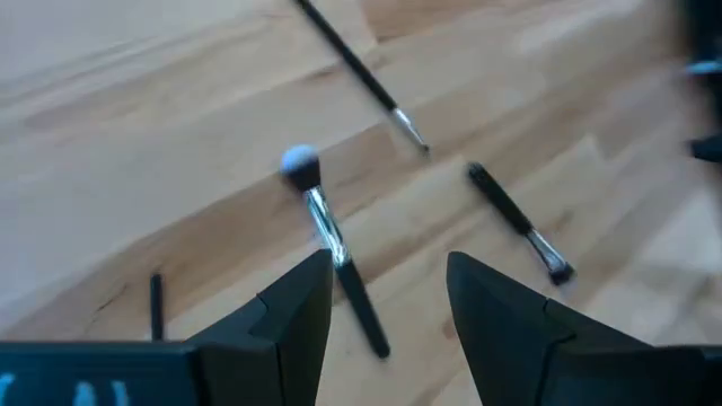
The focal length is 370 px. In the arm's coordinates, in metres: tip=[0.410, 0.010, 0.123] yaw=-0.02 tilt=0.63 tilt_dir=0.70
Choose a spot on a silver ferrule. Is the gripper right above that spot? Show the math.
Silver ferrule: pixel (322, 214)
Going straight down, the gripper lands at: (287, 249)
Offset right in the image ≈ 0.019 m
Offset up in the image ≈ 0.019 m
Image right, in the arm's axes = (cos(yaw), sin(yaw)) = (cos(-0.02), sin(-0.02)) = (1.000, -0.020)
Image up, in the arm's axes = (-sin(yaw), cos(yaw)) = (0.020, 1.000)
Move = offset right × image right + offset up × image up = 0.019 × (1.000, -0.020) + 0.019 × (0.020, 1.000) = (0.019, 0.019) m
New position = tip + move = (0.410, 0.010) + (0.019, 0.019) = (0.429, 0.029) m
Length of the move = √(0.019² + 0.019²) = 0.027 m
Lined up (within 0.02 m)? 0.027 ≥ 0.02, so no
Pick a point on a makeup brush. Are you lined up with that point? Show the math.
Makeup brush: pixel (560, 268)
Going straight down, the gripper lands at: (287, 249)
Offset right in the image ≈ 0.226 m
Offset up in the image ≈ -0.023 m
Image right, in the arm's axes = (cos(yaw), sin(yaw)) = (cos(-0.02), sin(-0.02)) = (1.000, -0.020)
Image up, in the arm's axes = (-sin(yaw), cos(yaw)) = (0.020, 1.000)
Move = offset right × image right + offset up × image up = 0.226 × (1.000, -0.020) + (-0.023) × (0.020, 1.000) = (0.226, -0.028) m
New position = tip + move = (0.410, 0.010) + (0.226, -0.028) = (0.636, -0.018) m
Length of the move = √(0.226² + (-0.028)²) = 0.228 m
Lined up (within 0.02 m)? 0.228 ≥ 0.02, so no
